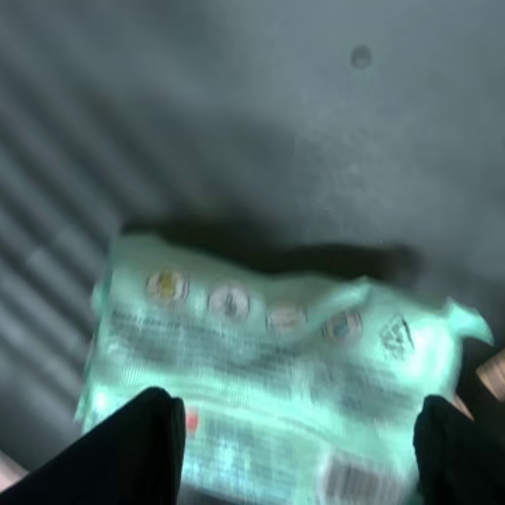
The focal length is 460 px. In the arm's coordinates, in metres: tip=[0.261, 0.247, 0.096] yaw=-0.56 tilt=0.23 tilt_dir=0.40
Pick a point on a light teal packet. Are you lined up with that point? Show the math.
Light teal packet: pixel (302, 359)
Where the gripper would land: (274, 331)
Error right in the picture ~ 0.008 m
Error up in the picture ~ -0.008 m
Picture right, in the arm's axes = (cos(yaw), sin(yaw)) = (cos(-0.56), sin(-0.56)) = (0.847, -0.531)
Picture up, in the arm's axes = (-sin(yaw), cos(yaw)) = (0.531, 0.847)
Move = error right * picture right + error up * picture up = 0.008 * (0.847, -0.531) + (-0.008) * (0.531, 0.847) = (0.003, -0.011) m
Target = tip + move = (0.261, 0.247) + (0.003, -0.011) = (0.264, 0.236) m
Length of the move = sqrt(0.003**2 + (-0.011)**2) = 0.011 m
Lined up (within 0.02 m)? 0.011 < 0.02, so yes
